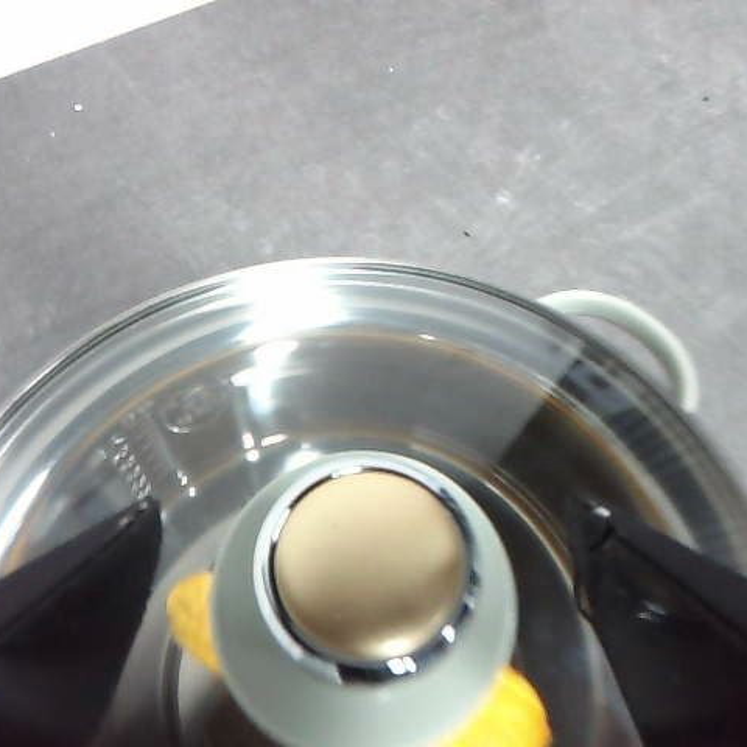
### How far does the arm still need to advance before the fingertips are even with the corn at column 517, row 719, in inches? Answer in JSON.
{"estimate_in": 2.3}

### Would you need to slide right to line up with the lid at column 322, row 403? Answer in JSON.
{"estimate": false}

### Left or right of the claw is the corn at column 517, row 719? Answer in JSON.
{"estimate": "right"}

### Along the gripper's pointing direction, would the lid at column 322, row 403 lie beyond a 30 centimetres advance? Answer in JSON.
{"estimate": false}

